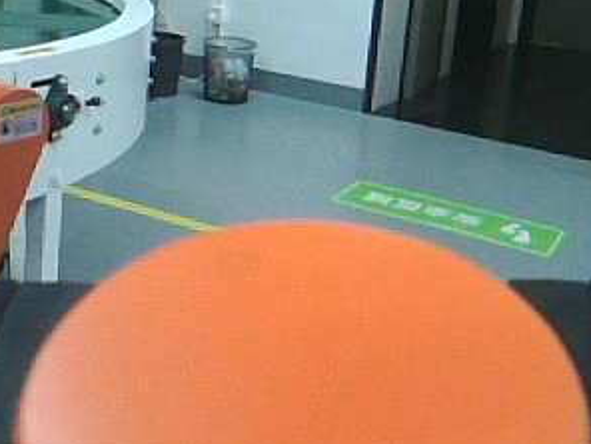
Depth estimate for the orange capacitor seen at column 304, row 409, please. 7.8 cm
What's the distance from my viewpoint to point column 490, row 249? 313.8 cm
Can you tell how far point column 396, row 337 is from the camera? 8.5 cm
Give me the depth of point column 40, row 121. 142.7 cm
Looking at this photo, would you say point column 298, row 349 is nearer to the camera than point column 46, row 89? yep
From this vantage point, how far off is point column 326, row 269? 9.1 cm
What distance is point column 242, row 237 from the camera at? 9.6 cm
